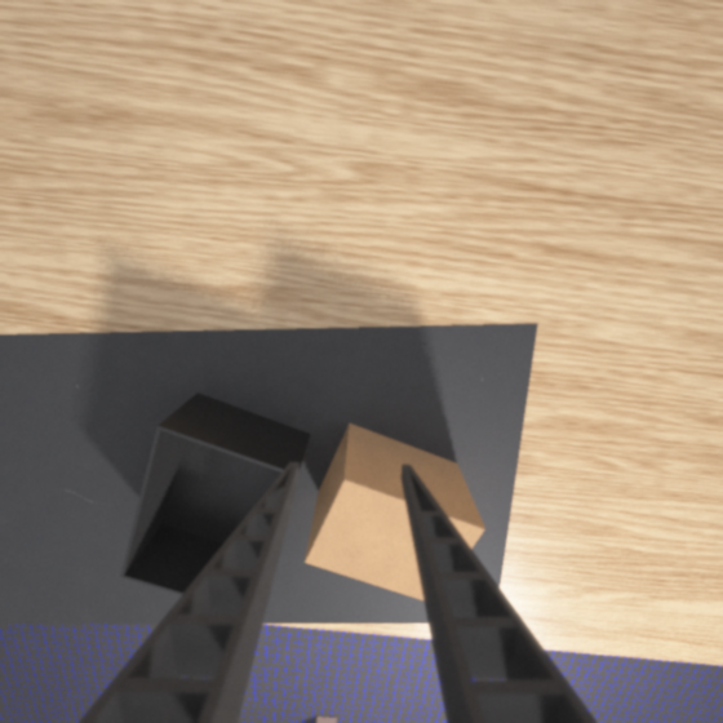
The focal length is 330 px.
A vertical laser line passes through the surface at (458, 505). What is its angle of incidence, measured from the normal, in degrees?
90
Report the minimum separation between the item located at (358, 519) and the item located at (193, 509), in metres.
0.03
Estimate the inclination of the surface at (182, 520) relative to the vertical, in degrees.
90
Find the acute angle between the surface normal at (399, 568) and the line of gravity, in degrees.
0
